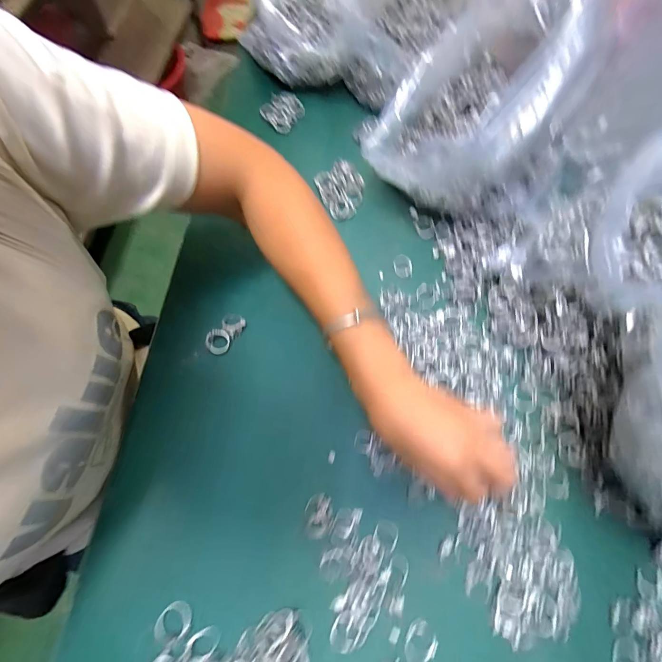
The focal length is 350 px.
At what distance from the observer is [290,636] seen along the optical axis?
0.852ft

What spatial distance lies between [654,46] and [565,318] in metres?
0.360

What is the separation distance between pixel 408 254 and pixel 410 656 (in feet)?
1.195

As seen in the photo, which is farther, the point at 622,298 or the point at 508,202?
the point at 508,202

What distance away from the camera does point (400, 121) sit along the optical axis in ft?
1.176

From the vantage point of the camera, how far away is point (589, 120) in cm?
41.5

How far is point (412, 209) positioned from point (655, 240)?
224 mm

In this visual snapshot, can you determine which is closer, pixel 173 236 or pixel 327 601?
pixel 327 601

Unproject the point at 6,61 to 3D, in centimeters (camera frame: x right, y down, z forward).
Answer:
(-15.5, -12.9, 16.6)

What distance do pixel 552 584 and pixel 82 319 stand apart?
1.332 feet

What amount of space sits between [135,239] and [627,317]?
1321mm

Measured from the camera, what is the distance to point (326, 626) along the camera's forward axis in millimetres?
272

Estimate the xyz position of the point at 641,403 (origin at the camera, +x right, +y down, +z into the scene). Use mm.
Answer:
(216, 51, 241)

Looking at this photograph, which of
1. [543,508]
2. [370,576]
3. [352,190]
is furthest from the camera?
[352,190]

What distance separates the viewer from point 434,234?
40.0 cm

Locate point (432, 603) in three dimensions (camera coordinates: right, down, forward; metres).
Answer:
(0.081, 0.219, 0.277)

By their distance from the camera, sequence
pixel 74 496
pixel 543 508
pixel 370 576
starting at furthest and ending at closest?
1. pixel 543 508
2. pixel 370 576
3. pixel 74 496

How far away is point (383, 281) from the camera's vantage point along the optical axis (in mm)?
388

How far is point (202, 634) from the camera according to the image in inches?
10.40

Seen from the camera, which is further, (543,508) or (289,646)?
(543,508)

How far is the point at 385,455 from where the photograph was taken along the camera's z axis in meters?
0.317

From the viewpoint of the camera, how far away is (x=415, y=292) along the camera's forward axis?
1.235ft

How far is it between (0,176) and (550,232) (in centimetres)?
39.3
